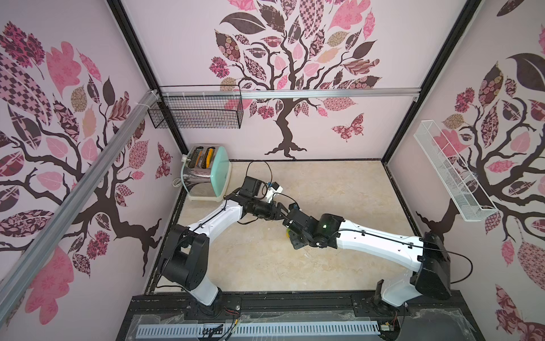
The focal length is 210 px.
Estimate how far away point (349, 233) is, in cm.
50.7
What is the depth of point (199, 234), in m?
0.473
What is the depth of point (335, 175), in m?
1.170
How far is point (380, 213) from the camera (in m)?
1.009
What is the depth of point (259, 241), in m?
0.921
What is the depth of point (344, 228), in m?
0.522
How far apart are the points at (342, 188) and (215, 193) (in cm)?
65.6
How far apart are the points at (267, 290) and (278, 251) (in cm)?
15.4
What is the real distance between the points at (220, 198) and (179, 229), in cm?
56.4
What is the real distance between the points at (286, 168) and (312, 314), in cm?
73.2
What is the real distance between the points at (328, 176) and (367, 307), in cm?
63.6
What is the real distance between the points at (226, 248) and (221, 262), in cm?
6.0
